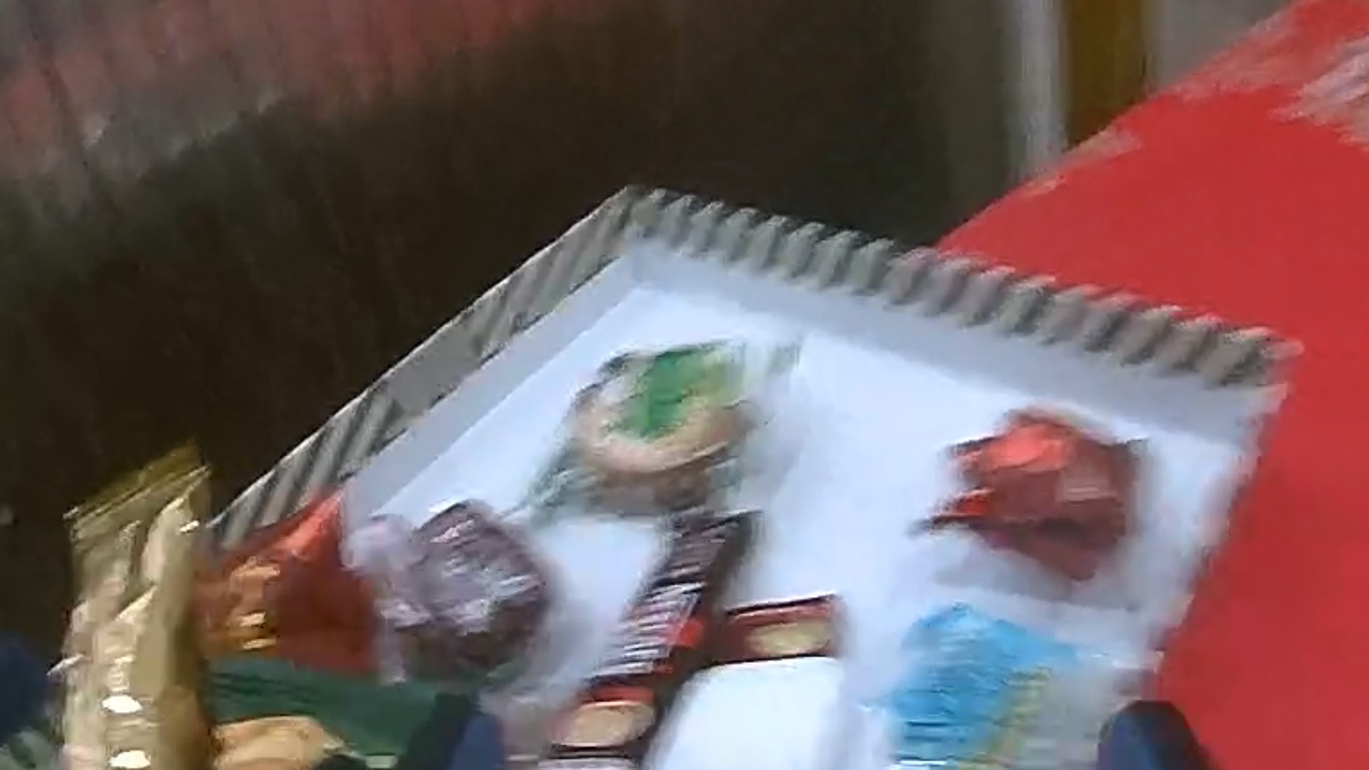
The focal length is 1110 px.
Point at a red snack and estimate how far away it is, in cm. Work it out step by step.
Position in the image: (1052, 492)
Edges: (1016, 553), (1066, 419)
Size in pixels = √((1066 - 1016)² + (553 - 419)²) = 143 px
True size ≈ 3.2 cm
Distance from the camera = focal length × true size / size in pixels = 1110 × 3.2 / 143 = 24.8 cm
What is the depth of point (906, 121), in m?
0.69
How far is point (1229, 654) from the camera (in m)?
0.24
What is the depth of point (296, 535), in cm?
20.7
